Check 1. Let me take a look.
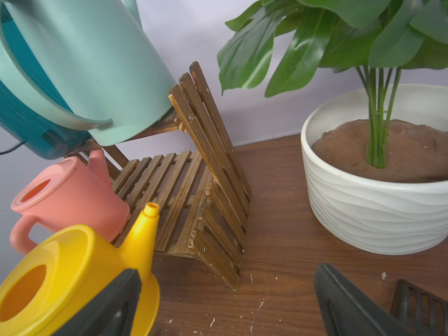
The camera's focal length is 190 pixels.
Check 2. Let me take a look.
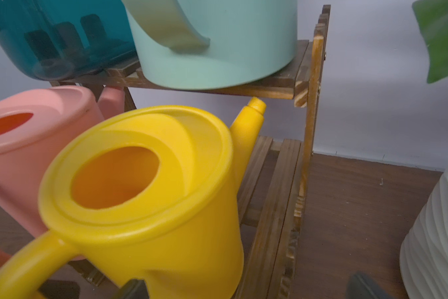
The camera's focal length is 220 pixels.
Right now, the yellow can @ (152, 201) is 5.2 cm from the gripper tips.
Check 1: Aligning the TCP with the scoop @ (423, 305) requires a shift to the right.
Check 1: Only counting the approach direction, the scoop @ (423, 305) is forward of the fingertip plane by 7.6 cm.
